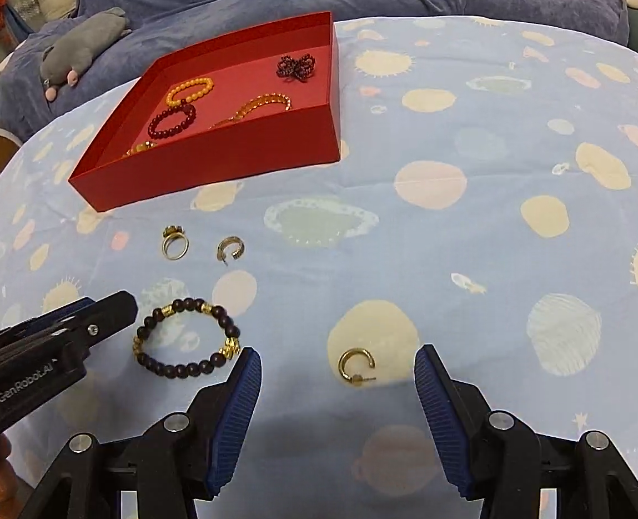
- Let me check the distance from the spot at (200, 178) to the spot at (103, 238). Give it in m. Answer in JSON.
- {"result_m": 0.106}
- What's the camera depth reading for the spot at (103, 238)? Give it in m. Answer in JSON.
- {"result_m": 0.259}
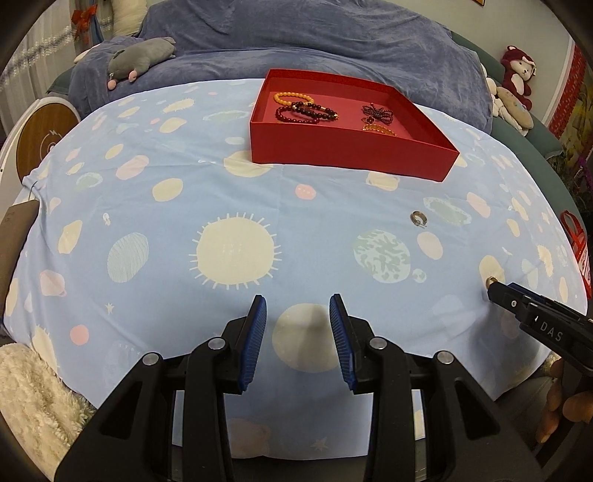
- Let me check the distance from the spot at (140, 262) to the red box at pixel (348, 148). Give it in m. Answer in JSON.
- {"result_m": 0.217}
- What's the camera depth reading for the spot at (198, 89)? Give it in m. Answer in JSON.
- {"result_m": 0.368}
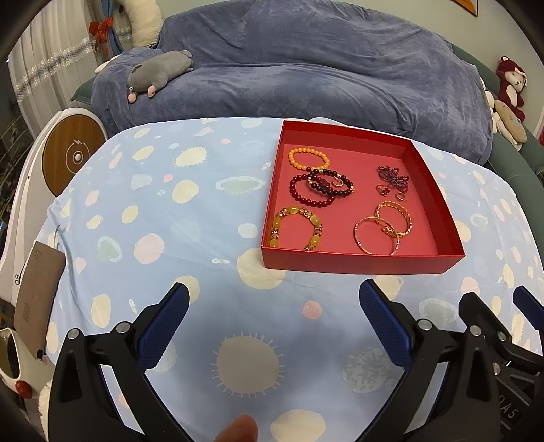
- Let me check the distance from the spot at (199, 114) to the spot at (190, 55). Give it in m. Answer in JSON.
- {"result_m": 0.589}
- What's the camera depth reading for the shallow red tray at pixel (356, 263)? Give it in m. Answer in JSON.
- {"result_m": 0.191}
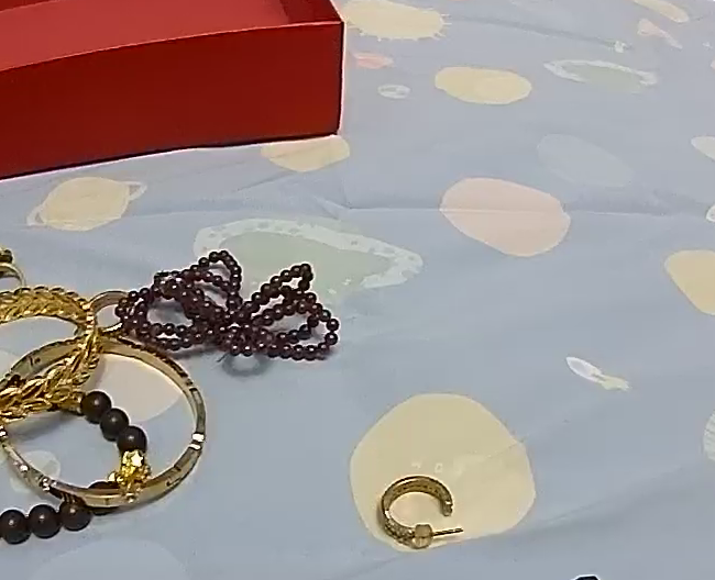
- Let me check the distance from the spot at (197, 482) to the spot at (70, 23). Give it in m. Answer in JSON.
- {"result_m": 0.332}
- What's the camera depth reading for the spot at (675, 292)? Give it in m. Answer in JSON.
- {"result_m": 0.224}
